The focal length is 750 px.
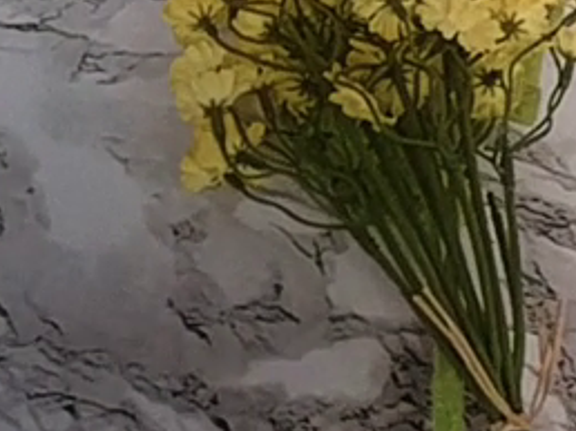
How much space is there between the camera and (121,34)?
0.253 metres

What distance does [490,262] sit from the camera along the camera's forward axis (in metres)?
0.189

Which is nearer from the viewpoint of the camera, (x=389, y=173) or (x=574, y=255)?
(x=389, y=173)

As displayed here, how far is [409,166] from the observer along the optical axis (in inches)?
7.84

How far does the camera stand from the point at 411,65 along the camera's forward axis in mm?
203

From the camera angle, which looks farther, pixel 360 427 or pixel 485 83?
pixel 485 83

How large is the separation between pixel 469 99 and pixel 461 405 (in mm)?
84

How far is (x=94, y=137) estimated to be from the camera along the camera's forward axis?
0.230 meters

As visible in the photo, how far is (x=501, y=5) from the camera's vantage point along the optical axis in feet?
0.716

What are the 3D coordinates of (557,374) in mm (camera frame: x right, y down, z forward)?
(78, 44, 206)

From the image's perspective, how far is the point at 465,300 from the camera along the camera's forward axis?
18.4 cm

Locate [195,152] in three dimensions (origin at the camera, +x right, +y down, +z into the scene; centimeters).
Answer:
(-2.6, -1.7, 20.8)

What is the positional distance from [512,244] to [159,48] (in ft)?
0.436

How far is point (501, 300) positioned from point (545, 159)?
78mm

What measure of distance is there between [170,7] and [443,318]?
0.122m

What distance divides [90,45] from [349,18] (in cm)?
9.3

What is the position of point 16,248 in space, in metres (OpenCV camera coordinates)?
(-0.079, 0.009, 0.209)

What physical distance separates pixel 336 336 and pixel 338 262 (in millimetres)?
23

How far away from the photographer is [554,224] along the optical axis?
23.1 cm

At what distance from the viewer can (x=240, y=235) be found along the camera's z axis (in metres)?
0.218
